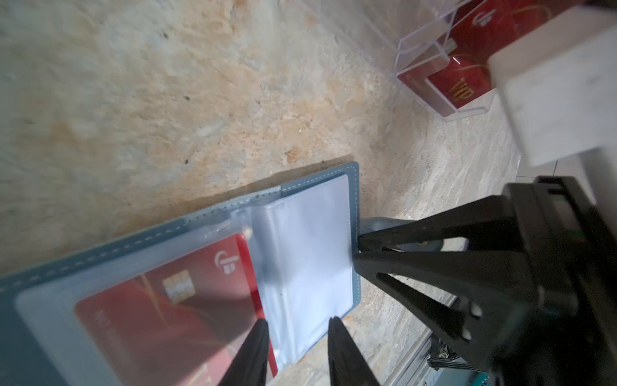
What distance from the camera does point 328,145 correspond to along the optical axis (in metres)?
0.12

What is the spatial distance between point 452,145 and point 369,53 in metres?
0.16

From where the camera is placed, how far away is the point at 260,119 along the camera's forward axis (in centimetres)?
9.7

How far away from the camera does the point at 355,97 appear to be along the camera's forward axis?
5.11 inches

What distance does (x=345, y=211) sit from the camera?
13.4cm

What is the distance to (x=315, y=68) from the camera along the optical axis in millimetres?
109

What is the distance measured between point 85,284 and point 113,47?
6.7 cm

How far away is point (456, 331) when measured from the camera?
0.378 feet

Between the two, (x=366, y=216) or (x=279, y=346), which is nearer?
(x=279, y=346)

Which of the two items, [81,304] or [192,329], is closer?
[81,304]

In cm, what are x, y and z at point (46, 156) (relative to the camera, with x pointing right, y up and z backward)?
(-7.2, 1.3, -6.2)

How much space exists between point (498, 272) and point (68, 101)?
15.8cm

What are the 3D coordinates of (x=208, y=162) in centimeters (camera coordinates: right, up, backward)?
(-3.6, 1.6, -8.8)

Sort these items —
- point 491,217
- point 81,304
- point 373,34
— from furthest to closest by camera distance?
1. point 373,34
2. point 491,217
3. point 81,304

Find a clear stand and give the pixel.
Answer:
(414, 50)

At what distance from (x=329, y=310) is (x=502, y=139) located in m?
0.39

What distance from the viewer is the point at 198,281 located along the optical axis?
8.2cm

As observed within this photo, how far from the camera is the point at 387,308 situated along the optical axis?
0.694 ft
